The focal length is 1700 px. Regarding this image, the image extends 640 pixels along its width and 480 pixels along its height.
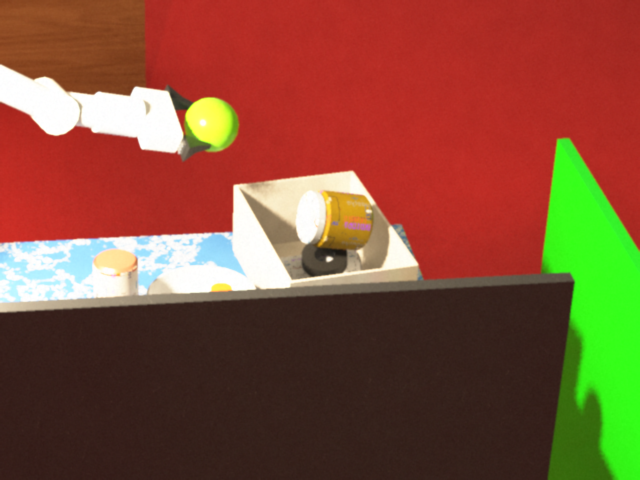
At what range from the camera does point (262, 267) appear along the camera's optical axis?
2.606 metres

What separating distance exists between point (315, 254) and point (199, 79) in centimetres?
272.4

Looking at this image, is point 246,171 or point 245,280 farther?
point 246,171

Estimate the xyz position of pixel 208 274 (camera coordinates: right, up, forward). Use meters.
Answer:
(-0.173, -0.053, 2.636)

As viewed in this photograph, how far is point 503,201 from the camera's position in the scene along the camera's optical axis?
4698 millimetres

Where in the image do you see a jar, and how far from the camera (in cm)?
(335,219), 256.4 cm

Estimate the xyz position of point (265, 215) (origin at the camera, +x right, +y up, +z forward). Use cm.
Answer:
(-8.8, 4.0, 275.3)

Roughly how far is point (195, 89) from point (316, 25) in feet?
2.102

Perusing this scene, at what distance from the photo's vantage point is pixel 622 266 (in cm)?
255.4

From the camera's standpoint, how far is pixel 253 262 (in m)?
2.655

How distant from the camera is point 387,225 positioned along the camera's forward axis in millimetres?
2624

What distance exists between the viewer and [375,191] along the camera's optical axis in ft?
15.478

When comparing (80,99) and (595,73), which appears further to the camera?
(595,73)

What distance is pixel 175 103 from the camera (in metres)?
2.619

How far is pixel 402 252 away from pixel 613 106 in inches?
110.81

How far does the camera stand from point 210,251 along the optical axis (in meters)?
2.766

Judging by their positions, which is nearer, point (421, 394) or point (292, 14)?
point (421, 394)

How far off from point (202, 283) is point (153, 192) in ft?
6.740
